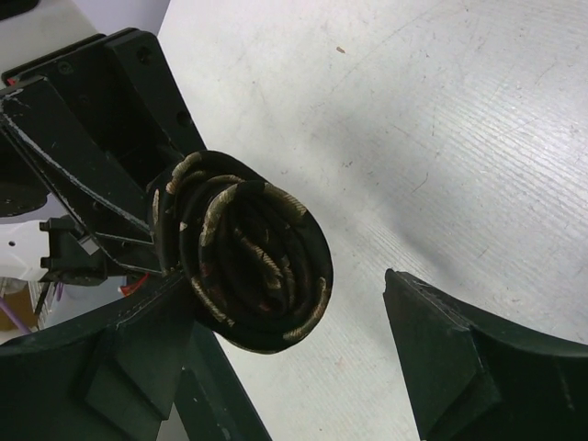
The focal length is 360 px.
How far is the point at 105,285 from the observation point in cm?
67.4

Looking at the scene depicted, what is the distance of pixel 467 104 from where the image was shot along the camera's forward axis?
0.858 ft

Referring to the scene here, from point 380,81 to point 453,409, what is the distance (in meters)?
0.281

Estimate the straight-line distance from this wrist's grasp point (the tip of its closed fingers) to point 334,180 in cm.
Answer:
20.0

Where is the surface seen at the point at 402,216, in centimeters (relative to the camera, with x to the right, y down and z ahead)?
(8.9, -0.2, 28.9)

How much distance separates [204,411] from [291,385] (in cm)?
15.6

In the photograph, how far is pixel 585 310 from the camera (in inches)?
8.19

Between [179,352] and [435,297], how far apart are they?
9.0cm

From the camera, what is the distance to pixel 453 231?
0.262m

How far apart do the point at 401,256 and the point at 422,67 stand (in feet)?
0.500

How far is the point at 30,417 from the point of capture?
5.8cm

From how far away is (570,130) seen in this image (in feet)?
0.720

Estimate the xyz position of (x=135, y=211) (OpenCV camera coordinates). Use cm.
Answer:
(-6.9, -0.3, 15.8)

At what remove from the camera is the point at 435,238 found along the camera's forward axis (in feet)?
0.887

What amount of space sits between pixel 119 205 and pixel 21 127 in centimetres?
4.6

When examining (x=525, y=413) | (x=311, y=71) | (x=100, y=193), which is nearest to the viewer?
(x=525, y=413)

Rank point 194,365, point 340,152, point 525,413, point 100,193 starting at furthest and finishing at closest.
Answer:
1. point 194,365
2. point 340,152
3. point 100,193
4. point 525,413

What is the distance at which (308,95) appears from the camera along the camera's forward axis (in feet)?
1.206

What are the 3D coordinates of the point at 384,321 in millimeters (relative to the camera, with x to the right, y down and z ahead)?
(75, 83, 293)

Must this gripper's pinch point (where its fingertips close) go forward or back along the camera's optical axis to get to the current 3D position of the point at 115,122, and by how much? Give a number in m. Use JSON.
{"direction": "forward", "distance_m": 0.027}

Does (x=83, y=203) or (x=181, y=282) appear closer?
(x=181, y=282)

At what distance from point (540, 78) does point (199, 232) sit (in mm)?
241

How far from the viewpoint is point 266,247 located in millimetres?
131

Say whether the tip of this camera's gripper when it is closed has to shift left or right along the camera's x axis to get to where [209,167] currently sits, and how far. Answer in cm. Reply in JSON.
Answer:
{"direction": "left", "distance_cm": 3.0}

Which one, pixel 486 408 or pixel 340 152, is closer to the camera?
pixel 486 408

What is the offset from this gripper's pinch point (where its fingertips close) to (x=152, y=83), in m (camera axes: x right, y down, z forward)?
(-0.062, -0.082, 0.018)

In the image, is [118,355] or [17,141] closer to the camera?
[118,355]
